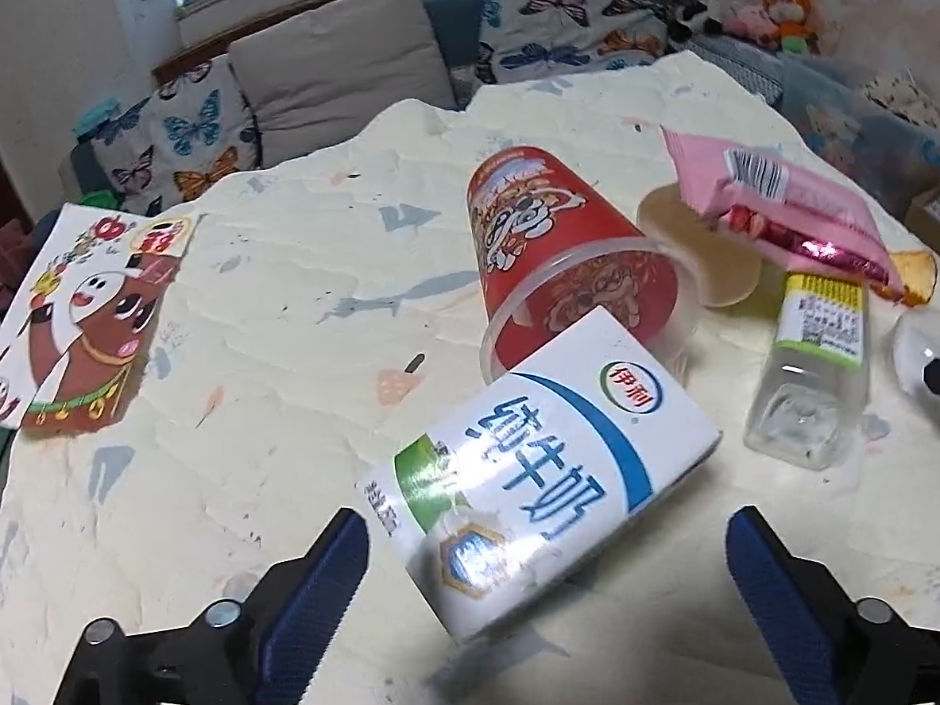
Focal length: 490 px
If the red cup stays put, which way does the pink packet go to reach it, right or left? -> Left
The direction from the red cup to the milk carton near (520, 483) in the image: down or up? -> Down
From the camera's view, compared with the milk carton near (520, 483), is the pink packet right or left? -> Right
